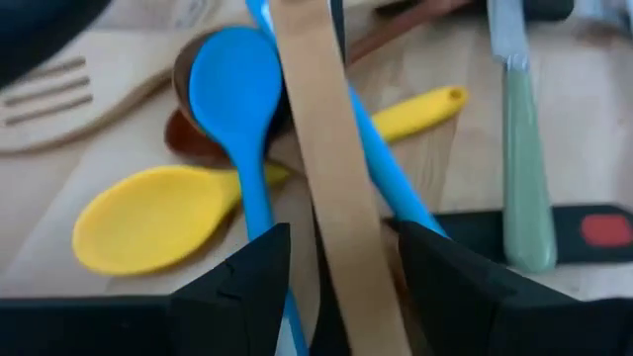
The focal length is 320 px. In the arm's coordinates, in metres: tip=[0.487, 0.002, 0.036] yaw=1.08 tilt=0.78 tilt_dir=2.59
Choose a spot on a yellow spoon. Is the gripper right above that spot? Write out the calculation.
Yellow spoon: pixel (154, 217)
Where the gripper would land: (348, 236)
Gap right in the picture ≈ -0.079 m
Gap up in the picture ≈ 0.014 m
Picture right, in the arm's axes = (cos(yaw), sin(yaw)) = (cos(1.08), sin(1.08)) = (0.471, 0.882)
Picture up, in the arm's axes = (-sin(yaw), cos(yaw)) = (-0.882, 0.471)
Move = gap right * picture right + gap up * picture up = -0.079 * (0.471, 0.882) + 0.014 * (-0.882, 0.471) = (-0.050, -0.063) m
Goal = tip + move = (0.487, 0.002) + (-0.050, -0.063) = (0.437, -0.061) m
Length of the move = sqrt((-0.050)^2 + (-0.063)^2) = 0.080 m
Lined up (within 0.02 m)? 0.080 >= 0.02, so no
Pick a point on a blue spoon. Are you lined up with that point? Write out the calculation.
Blue spoon: pixel (235, 69)
Where the gripper would land: (348, 236)
Gap right in the picture ≈ -0.048 m
Gap up in the picture ≈ 0.079 m
Picture right, in the arm's axes = (cos(yaw), sin(yaw)) = (cos(1.08), sin(1.08)) = (0.471, 0.882)
Picture up, in the arm's axes = (-sin(yaw), cos(yaw)) = (-0.882, 0.471)
Move = gap right * picture right + gap up * picture up = -0.048 * (0.471, 0.882) + 0.079 * (-0.882, 0.471) = (-0.092, -0.005) m
Goal = tip + move = (0.487, 0.002) + (-0.092, -0.005) = (0.395, -0.003) m
Length of the move = sqrt((-0.092)^2 + (-0.005)^2) = 0.092 m
Lined up (within 0.02 m)? 0.092 >= 0.02, so no
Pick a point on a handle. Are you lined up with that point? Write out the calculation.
Handle: pixel (528, 222)
Where the gripper would land: (348, 236)
Gap right in the picture ≈ 0.075 m
Gap up in the picture ≈ 0.010 m
Picture right, in the arm's axes = (cos(yaw), sin(yaw)) = (cos(1.08), sin(1.08)) = (0.471, 0.882)
Picture up, in the arm's axes = (-sin(yaw), cos(yaw)) = (-0.882, 0.471)
Move = gap right * picture right + gap up * picture up = 0.075 * (0.471, 0.882) + 0.010 * (-0.882, 0.471) = (0.027, 0.071) m
Goal = tip + move = (0.487, 0.002) + (0.027, 0.071) = (0.514, 0.073) m
Length of the move = sqrt(0.027^2 + 0.071^2) = 0.076 m
Lined up (within 0.02 m)? 0.076 >= 0.02, so no
